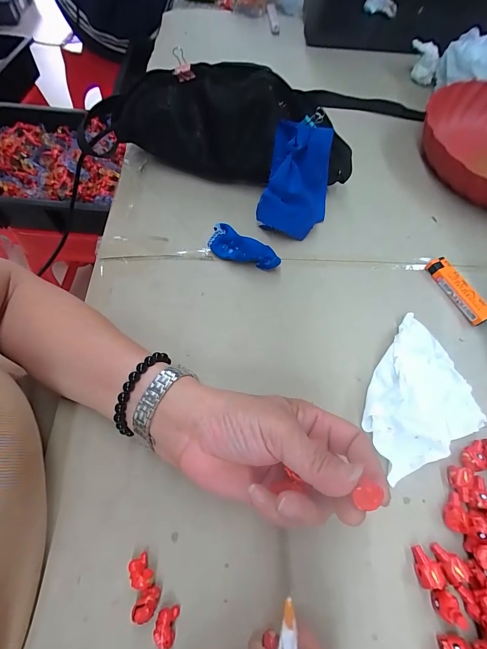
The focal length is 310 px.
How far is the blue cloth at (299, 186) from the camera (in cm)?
34.9
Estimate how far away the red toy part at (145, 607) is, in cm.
21.0
